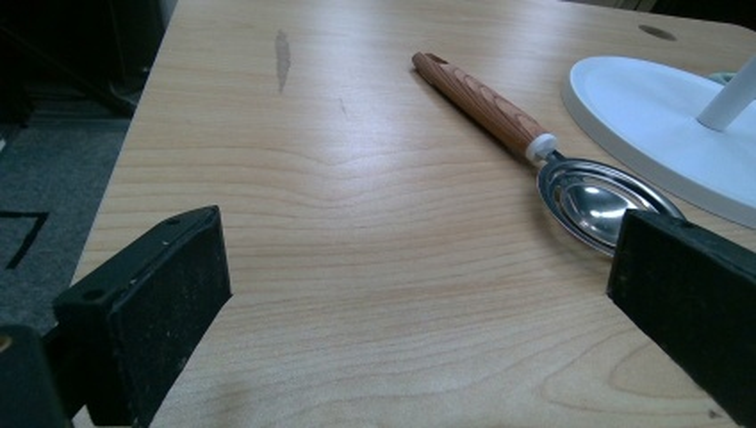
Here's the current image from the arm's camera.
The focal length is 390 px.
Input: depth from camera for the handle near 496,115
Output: 221 mm
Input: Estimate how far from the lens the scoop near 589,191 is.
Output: 189 mm
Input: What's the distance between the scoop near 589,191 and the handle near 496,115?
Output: 66 mm
